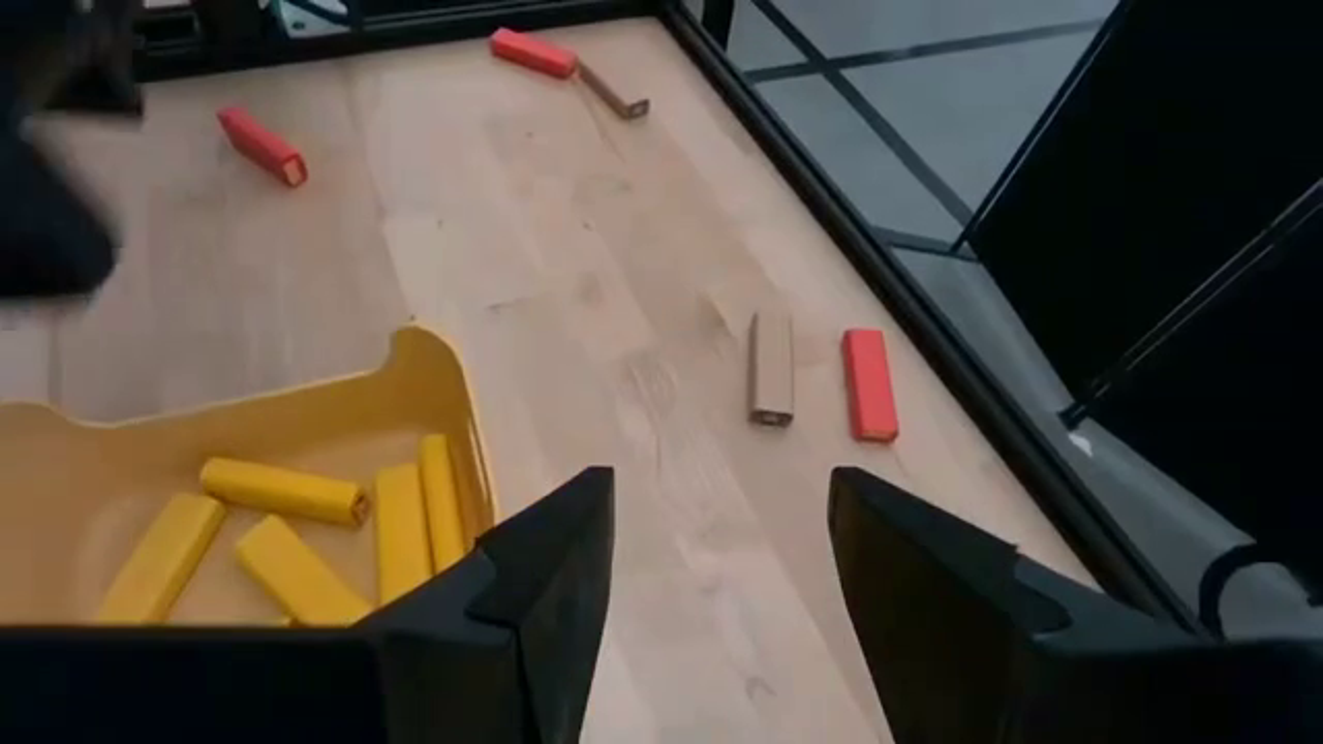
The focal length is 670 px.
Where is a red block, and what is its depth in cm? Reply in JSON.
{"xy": [875, 424], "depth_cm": 38.5}
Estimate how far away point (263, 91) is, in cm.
52.5
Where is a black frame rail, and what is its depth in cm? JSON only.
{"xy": [180, 52], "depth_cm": 51.4}
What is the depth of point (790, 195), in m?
0.516
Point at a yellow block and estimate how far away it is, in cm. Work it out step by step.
Pixel: (158, 569)
Opposite edges: (135, 548), (187, 579)
Size in the image = √((187 - 135)² + (579 - 548)²) = 61 px
Physical size ≈ 2.8 cm
Depth = focal length · physical size / size in the image = 670 · 2.8 / 61 = 30.8 cm
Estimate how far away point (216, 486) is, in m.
0.319
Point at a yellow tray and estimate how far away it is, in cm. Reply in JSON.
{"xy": [89, 474], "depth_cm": 30.5}
